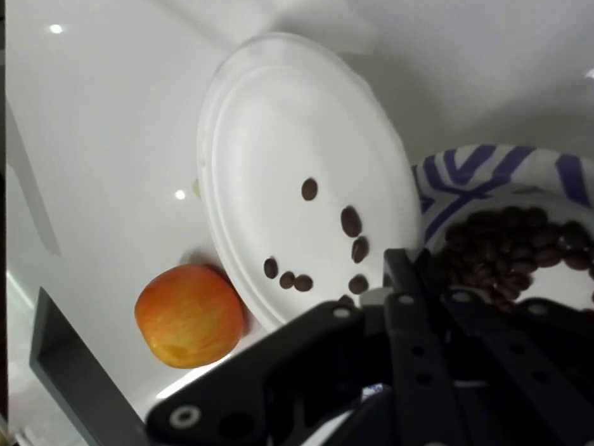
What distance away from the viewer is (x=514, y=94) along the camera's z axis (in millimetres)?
160

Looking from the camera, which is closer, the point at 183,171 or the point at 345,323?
the point at 345,323

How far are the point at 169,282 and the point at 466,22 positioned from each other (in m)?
0.243

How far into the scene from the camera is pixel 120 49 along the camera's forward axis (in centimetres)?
30.1

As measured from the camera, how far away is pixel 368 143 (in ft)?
0.577

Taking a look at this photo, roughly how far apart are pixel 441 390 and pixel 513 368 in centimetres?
1.7

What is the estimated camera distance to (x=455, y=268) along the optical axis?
0.634 feet

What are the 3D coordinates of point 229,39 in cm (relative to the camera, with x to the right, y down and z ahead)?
(-3.3, -9.2, 23.6)

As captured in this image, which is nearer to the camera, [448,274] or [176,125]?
[448,274]

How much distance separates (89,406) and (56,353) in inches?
6.17

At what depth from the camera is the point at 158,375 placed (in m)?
0.553

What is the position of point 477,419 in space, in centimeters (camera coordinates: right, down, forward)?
(3.4, 3.6, 8.4)

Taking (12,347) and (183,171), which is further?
(12,347)

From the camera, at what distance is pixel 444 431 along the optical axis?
0.072m

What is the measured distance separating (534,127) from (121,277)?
427 millimetres

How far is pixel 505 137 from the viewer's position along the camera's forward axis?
0.552 feet

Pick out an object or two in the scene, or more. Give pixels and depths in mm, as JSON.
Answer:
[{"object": "plate", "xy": [281, 145], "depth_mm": 212}]

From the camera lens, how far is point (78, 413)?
113.2cm
